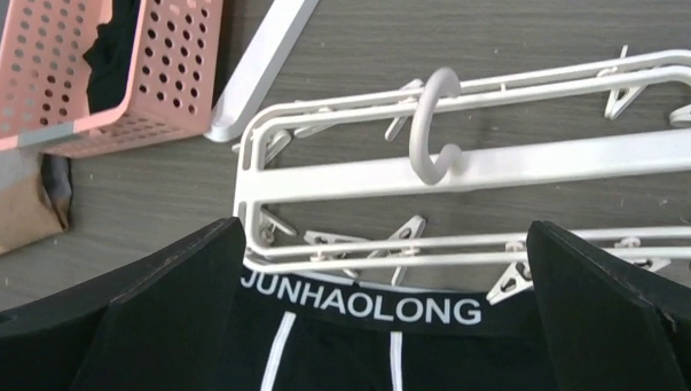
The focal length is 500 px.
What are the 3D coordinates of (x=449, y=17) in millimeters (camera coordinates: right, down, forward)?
(87, -148, 400)

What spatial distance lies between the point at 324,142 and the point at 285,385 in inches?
7.67

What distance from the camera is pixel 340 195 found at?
379 mm

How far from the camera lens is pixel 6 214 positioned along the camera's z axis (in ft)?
1.64

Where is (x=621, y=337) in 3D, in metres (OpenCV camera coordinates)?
(0.050, 0.026, 0.087)

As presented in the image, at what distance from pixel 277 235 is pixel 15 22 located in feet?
1.10

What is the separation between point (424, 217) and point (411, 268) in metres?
0.04

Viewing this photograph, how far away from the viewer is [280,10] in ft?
1.46

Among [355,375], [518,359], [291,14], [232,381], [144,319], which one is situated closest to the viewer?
[144,319]

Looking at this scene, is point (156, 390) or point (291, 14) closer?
point (156, 390)

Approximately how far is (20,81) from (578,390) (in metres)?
0.55

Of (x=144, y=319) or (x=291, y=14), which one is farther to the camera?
(x=291, y=14)

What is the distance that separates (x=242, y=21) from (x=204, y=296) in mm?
413

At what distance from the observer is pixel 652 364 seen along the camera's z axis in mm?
76

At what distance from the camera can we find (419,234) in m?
0.37

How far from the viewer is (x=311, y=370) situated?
0.39m

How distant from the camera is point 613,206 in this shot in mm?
326

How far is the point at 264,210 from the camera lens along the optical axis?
415 millimetres

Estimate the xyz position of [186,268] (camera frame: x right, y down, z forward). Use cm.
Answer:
(-3.5, 1.6, 11.4)

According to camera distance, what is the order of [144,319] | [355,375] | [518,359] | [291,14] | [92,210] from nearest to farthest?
[144,319] < [518,359] < [355,375] < [291,14] < [92,210]

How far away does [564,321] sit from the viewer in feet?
0.38

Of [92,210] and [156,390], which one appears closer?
[156,390]

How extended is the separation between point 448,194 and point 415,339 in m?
0.11
